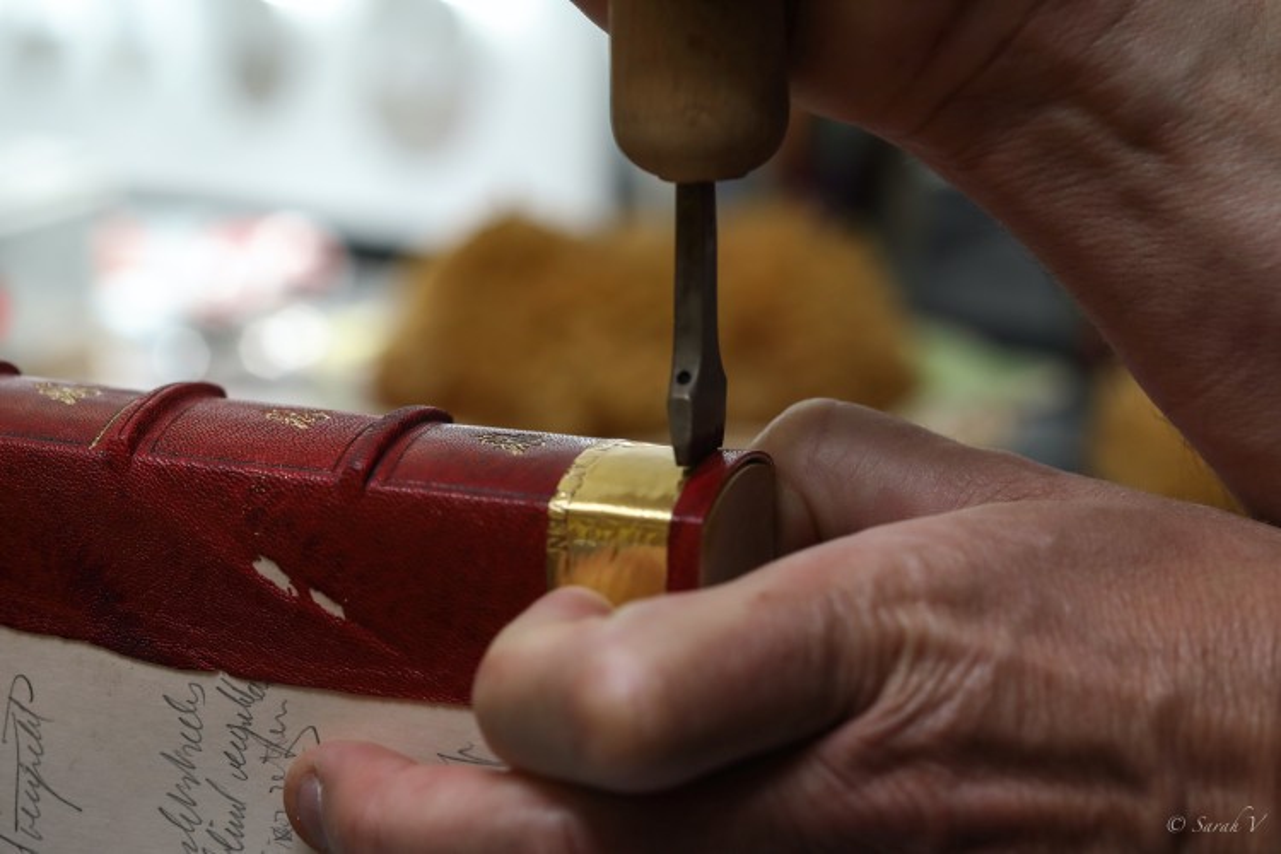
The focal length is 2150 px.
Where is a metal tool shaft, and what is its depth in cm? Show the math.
Position in the image: (696, 332)
Opposite edges: (696, 185), (696, 465)
Span in pixels = 465 - 185 = 280 px
Physical span ≈ 4.3 cm
Depth = focal length * physical span / span in pixels = 2150 * 4.3 / 280 = 33.0 cm
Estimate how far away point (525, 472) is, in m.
0.333
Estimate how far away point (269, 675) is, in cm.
34.8
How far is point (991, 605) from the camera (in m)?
0.316
